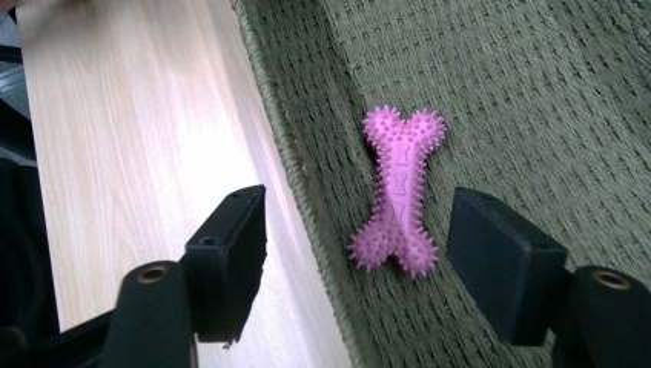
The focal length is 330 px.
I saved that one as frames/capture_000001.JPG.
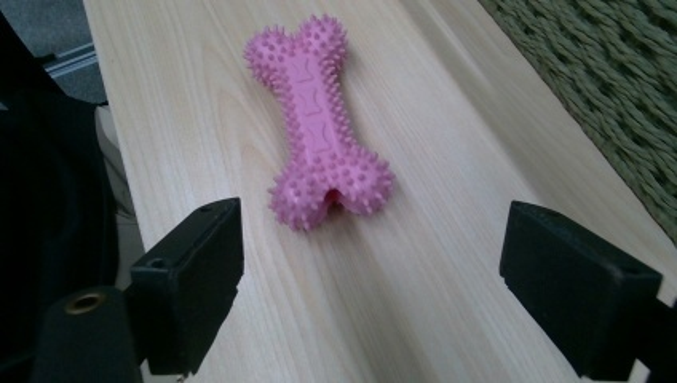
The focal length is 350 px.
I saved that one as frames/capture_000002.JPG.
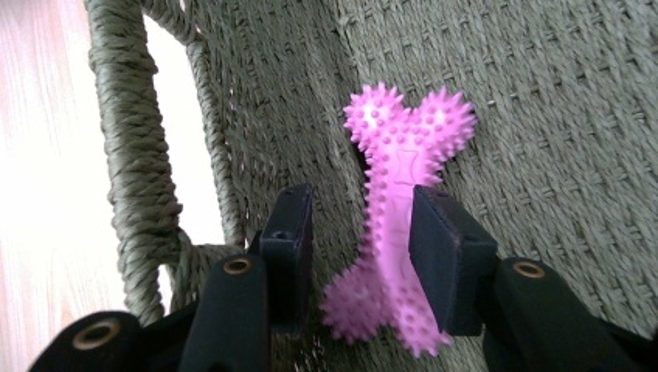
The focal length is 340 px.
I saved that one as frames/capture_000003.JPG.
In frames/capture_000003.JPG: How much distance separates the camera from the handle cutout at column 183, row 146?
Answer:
21.6 cm.
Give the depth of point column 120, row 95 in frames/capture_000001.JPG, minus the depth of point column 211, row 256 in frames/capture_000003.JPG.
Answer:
23.7 cm.
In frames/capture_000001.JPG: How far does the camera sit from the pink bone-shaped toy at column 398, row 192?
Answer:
22.2 cm.
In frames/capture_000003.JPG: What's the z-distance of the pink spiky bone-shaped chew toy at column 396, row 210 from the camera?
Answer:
14.2 cm.
